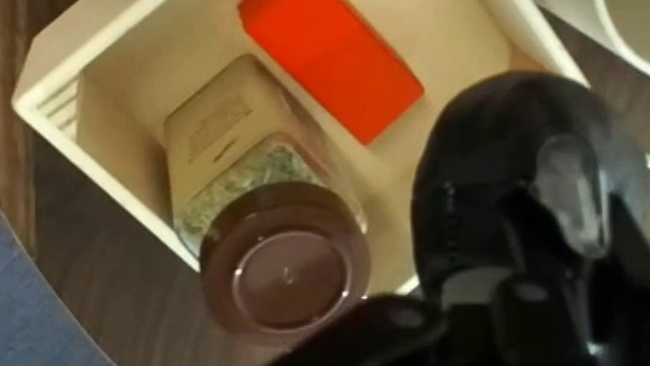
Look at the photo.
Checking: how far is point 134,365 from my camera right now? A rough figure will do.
36 centimeters

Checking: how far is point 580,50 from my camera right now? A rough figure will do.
34 centimeters

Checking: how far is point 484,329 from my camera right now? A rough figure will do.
13 centimeters

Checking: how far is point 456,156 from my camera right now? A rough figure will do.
16 centimeters

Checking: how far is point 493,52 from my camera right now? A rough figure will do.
33 centimeters

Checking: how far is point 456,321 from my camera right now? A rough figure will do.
13 centimeters

